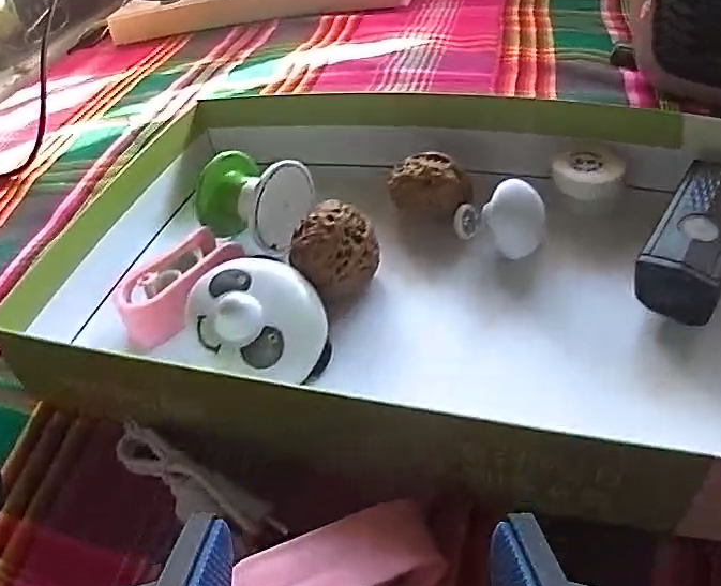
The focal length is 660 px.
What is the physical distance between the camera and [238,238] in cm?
24.9

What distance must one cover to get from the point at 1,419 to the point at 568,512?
0.613ft

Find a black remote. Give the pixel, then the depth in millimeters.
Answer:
(695, 241), 180 millimeters

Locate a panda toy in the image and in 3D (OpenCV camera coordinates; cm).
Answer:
(259,316), at (-2.8, 0.6, 18.5)

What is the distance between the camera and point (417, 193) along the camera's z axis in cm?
22.4

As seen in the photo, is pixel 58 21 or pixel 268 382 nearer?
pixel 268 382

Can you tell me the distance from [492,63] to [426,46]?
0.152ft

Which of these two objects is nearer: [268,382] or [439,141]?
[268,382]

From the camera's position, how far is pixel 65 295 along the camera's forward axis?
0.712ft

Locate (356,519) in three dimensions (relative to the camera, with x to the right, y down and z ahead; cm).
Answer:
(-0.1, 4.8, 13.6)

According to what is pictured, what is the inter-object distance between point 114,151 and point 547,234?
0.238m

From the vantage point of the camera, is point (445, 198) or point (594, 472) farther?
point (445, 198)

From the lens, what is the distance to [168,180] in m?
0.267

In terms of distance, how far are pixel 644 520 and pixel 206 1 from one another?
1.555 ft

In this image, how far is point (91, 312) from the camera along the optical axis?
0.230m

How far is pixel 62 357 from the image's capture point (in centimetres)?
17.5

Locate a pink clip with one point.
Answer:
[334, 584]

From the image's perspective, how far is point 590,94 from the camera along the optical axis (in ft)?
0.995

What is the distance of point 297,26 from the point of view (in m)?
0.442

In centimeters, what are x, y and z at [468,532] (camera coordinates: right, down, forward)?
(2.6, 5.8, 15.1)
